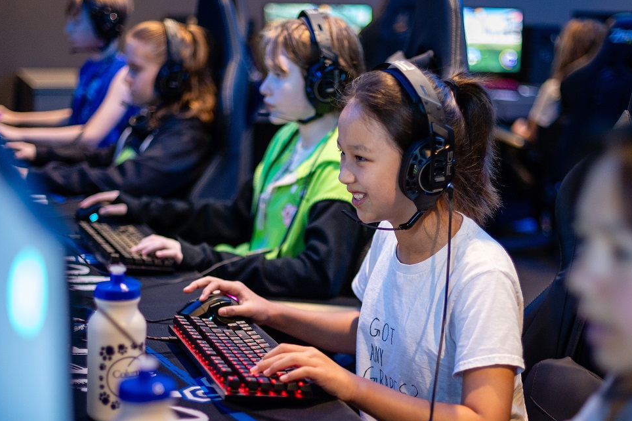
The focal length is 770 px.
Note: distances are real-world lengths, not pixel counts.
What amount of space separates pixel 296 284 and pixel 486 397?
2.20 feet

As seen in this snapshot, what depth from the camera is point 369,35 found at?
9.43 ft

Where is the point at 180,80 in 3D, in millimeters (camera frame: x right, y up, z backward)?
(-422, 404, -2387)

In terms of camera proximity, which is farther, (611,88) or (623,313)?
(611,88)

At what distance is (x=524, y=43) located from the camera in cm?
501

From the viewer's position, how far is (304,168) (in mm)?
1763

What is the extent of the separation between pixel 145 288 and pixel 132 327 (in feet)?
2.28

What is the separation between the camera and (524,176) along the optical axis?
3838 millimetres

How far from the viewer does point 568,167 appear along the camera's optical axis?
3.70 metres

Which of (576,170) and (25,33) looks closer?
(576,170)

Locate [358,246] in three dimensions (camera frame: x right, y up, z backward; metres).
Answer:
(0.09, -0.08, -1.66)

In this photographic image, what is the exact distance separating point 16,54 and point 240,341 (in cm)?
395

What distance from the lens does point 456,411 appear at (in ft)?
3.27

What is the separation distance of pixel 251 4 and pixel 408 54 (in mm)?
3444

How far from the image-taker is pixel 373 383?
41.7 inches

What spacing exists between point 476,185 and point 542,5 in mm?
4810

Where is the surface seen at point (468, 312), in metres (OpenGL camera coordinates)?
(0.21, -0.14, -1.07)

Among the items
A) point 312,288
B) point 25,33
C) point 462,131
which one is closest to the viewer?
point 462,131

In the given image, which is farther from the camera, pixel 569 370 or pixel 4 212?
pixel 569 370

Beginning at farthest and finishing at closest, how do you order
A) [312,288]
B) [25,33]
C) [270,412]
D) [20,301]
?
1. [25,33]
2. [312,288]
3. [270,412]
4. [20,301]

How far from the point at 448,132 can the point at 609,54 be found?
2.66 m

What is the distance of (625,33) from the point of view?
349 cm

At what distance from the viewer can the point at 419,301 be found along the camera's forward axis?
1.18 meters
